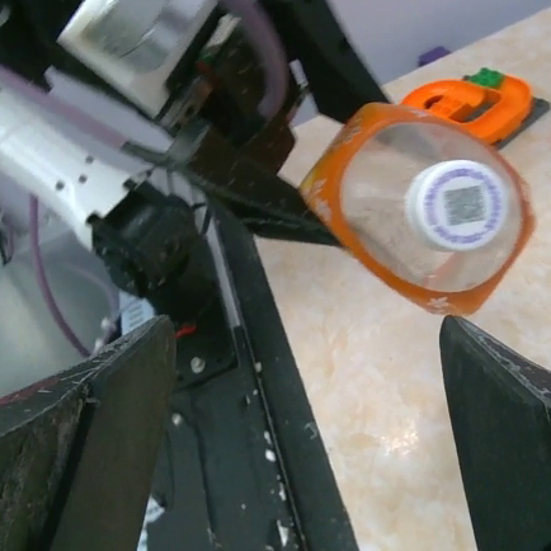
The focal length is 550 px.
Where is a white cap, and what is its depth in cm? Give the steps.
Location: (455, 196)
Opposite edges: (405, 205), (507, 205)
Apparent size = 507 - 405 = 102 px
Real size ≈ 3.2 cm
Depth = focal length · real size / apparent size = 550 · 3.2 / 102 = 17.3 cm
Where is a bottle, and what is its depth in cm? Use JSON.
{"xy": [414, 189], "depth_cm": 17.7}
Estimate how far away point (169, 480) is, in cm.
44.6
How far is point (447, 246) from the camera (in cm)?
17.4
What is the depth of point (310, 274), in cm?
56.6
